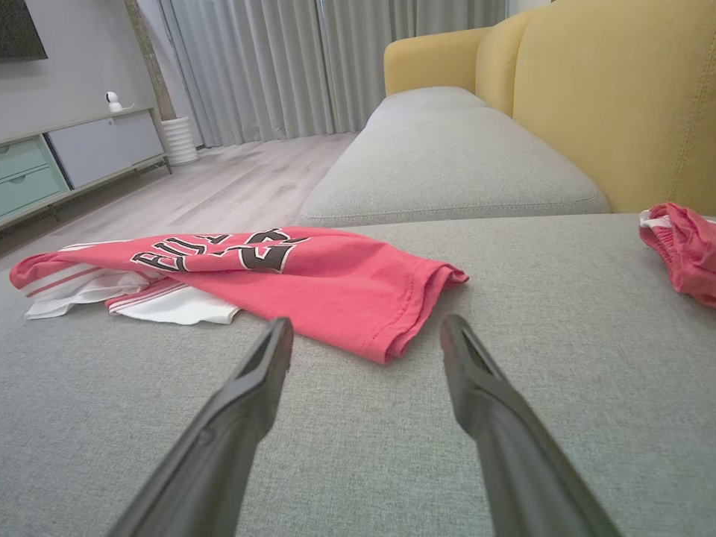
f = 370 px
What's the depth to the point at (253, 137) (metres)?

3.97 m

Could you tell me how far apart the point at (623, 269) and the point at (459, 33) really are (metres)?

2.78 m

What's the range from the camera to the point at (12, 24) (metres)?

2.10 m

Give the 3D distance separating the point at (12, 24) and the point at (688, 248). I need it in metres.

3.20 m

Does the point at (623, 269) or the point at (24, 34) sit farther from the camera?

the point at (24, 34)

What's the depth to the point at (638, 412) (metres)?

0.19 m

